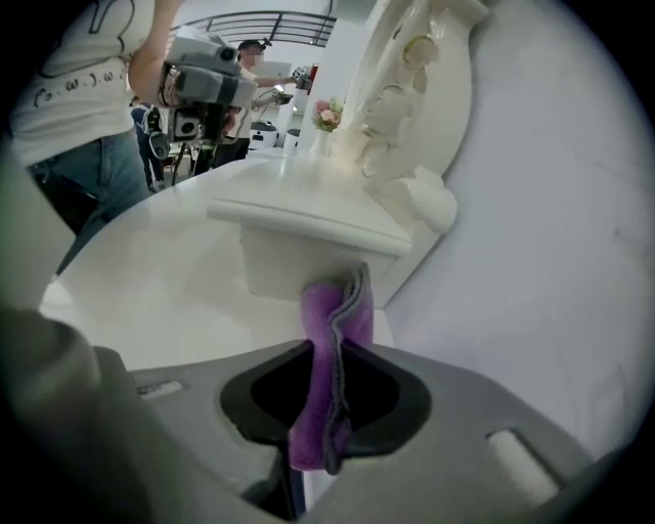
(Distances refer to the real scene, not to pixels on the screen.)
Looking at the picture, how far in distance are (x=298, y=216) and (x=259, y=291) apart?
9.3 cm

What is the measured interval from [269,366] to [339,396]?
57mm

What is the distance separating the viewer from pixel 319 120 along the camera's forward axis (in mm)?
538

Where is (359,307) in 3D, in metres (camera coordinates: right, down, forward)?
(0.023, 0.034, 0.113)

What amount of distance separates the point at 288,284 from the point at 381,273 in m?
0.092

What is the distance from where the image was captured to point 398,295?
0.167 metres

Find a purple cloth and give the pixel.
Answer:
(338,312)

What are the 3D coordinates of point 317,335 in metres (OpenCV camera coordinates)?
(-0.008, 0.050, 0.100)

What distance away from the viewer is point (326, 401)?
0.084 m

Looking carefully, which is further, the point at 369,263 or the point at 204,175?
the point at 204,175

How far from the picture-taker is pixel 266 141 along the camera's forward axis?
2075 millimetres

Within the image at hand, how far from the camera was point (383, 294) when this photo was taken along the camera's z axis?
6.59 inches

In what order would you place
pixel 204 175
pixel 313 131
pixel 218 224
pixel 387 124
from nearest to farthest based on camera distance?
pixel 387 124 < pixel 218 224 < pixel 204 175 < pixel 313 131

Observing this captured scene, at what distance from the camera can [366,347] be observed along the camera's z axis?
0.289ft

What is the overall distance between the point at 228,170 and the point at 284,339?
22.83 inches

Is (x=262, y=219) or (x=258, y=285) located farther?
(x=258, y=285)

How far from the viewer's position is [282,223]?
107 mm

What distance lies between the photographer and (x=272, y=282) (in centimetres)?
14.7
